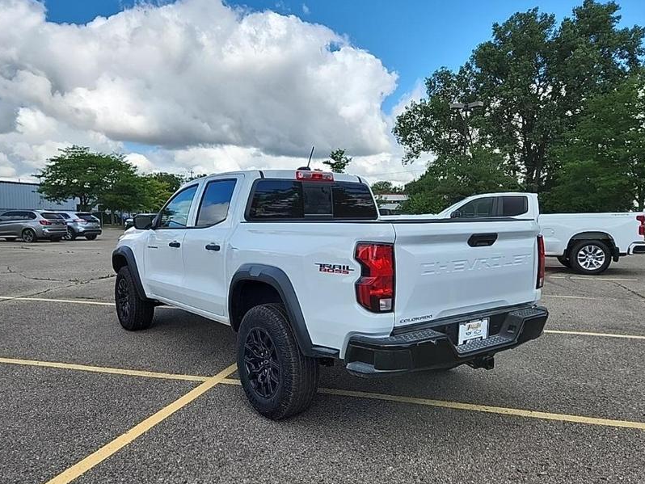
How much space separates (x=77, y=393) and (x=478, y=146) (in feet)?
113

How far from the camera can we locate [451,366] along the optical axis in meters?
3.04

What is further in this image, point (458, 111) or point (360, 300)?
point (458, 111)

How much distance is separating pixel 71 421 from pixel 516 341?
3145mm

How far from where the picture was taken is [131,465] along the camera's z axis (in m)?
2.83

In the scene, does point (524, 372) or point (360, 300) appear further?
point (524, 372)

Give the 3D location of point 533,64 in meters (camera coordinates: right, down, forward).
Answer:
(15.91, -13.38, 37.66)

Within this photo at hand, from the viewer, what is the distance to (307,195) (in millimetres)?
4604

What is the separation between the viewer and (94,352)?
5.05 metres

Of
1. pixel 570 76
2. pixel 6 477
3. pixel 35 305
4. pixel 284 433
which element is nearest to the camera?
pixel 6 477

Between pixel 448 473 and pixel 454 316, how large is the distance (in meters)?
0.94

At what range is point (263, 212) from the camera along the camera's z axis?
4.26 metres

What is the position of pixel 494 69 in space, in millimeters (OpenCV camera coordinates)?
(13431, -13453, 39068)

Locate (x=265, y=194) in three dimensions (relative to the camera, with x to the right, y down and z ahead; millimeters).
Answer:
(-497, -414, 4298)

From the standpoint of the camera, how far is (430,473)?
2.77 m

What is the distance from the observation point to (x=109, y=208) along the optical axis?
42637mm

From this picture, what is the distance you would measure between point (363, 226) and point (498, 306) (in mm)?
1304

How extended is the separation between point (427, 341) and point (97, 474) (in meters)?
2.02

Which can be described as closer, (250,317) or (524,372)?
(250,317)

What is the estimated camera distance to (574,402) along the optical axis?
3804 mm

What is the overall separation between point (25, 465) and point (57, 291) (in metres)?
6.83

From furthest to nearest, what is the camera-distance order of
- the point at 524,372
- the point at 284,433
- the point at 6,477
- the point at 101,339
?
1. the point at 101,339
2. the point at 524,372
3. the point at 284,433
4. the point at 6,477

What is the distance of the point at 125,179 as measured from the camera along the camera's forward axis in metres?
40.9
